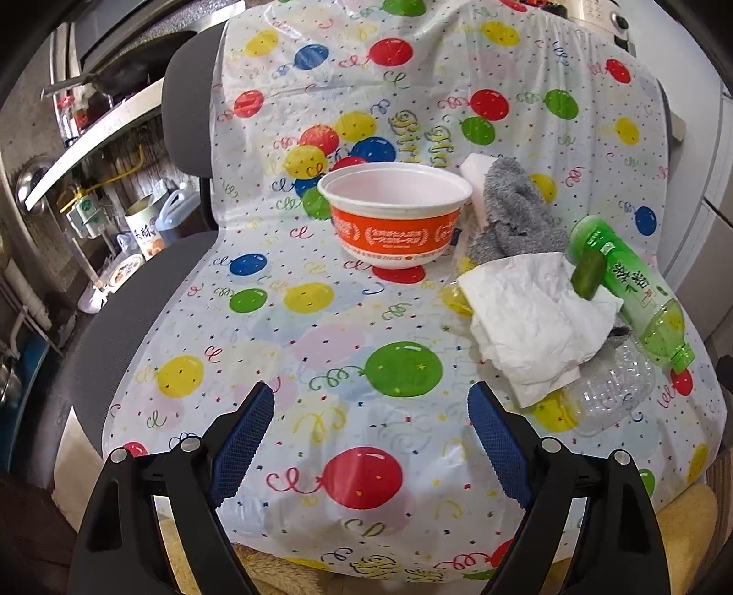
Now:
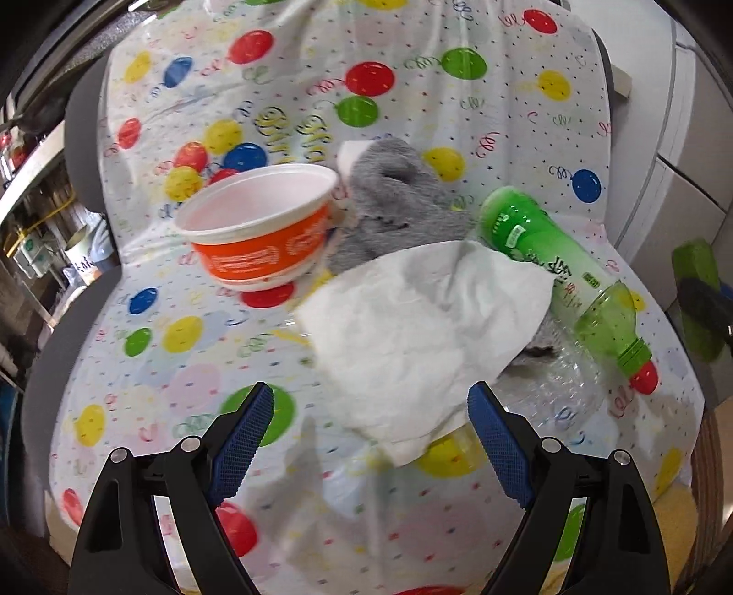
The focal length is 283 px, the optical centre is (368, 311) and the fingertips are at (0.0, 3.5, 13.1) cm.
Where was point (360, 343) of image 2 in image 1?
[507, 309]
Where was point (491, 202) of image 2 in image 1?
[582, 226]
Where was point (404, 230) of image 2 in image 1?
[526, 237]
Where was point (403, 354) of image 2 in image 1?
[535, 321]
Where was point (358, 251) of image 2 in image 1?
[492, 247]
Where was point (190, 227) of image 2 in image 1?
[344, 195]
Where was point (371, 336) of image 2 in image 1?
[514, 306]
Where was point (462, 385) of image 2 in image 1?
[570, 349]
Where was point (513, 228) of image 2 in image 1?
[604, 245]
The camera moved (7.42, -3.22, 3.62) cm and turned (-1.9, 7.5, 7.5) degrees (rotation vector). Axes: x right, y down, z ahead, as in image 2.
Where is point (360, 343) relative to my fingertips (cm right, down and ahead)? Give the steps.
In image 1: (507, 309)
Lens distortion: too large to triangulate
Estimated depth ~ 14.1 cm
Right of the camera = (x - centre x) * depth / focal length = (360 - 368) * 14.1 / 283 = -0.4 cm
Down from the camera = (y - centre y) * depth / focal length = (343 - 311) * 14.1 / 283 = 1.6 cm
Offset = (right, down, depth) - fingertips = (-0.4, 1.6, 14.1) - (0.0, 3.5, 13.1) = (-0.4, -1.9, 1.0) cm
Between the fingers? no
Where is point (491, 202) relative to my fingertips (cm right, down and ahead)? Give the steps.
In image 1: (582, 226)
Lens distortion: too large to triangulate
Estimated depth ~ 23.9 cm
Right of the camera ~ 11.8 cm
Down from the camera ~ -10.5 cm
Offset = (right, down, depth) - fingertips = (11.8, -10.5, 23.9) - (0.0, 3.5, 13.1) = (11.8, -14.0, 10.8) cm
Between the fingers? no
